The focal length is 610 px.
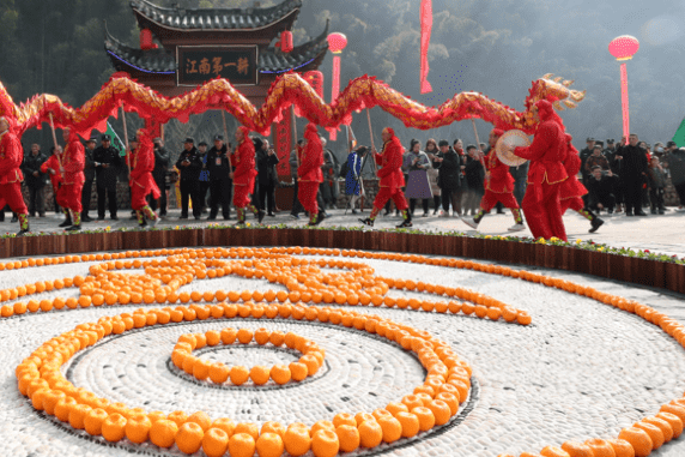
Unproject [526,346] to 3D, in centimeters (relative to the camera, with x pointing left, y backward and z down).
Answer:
(-101, -384, 65)

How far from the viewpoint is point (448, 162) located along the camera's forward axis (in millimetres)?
13766

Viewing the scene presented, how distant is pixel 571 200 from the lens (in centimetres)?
834

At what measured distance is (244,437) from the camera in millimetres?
2183

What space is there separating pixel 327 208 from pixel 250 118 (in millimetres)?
6609

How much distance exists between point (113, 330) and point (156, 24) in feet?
57.1

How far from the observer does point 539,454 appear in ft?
7.52

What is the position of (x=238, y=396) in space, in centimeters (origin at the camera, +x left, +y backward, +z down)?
(49, -285, 76)

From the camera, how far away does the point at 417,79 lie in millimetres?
58017

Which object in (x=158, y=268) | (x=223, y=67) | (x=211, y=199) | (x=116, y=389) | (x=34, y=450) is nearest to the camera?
(x=34, y=450)

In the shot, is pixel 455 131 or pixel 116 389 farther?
pixel 455 131

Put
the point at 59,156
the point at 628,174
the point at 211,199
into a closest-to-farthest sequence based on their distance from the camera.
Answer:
1. the point at 59,156
2. the point at 211,199
3. the point at 628,174

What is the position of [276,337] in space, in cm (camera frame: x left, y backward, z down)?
(41, -365, 63)

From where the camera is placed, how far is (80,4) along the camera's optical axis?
120 ft

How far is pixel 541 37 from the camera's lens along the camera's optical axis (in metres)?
70.3

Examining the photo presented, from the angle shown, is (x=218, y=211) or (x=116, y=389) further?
(x=218, y=211)

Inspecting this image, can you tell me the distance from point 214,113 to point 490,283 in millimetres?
36965

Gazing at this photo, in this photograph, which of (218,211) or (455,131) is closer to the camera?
(218,211)

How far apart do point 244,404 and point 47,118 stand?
7.22 metres

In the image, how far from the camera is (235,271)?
580 centimetres

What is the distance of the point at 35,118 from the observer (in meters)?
7.87

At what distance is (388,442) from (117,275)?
3.62m

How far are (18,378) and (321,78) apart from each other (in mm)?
18071
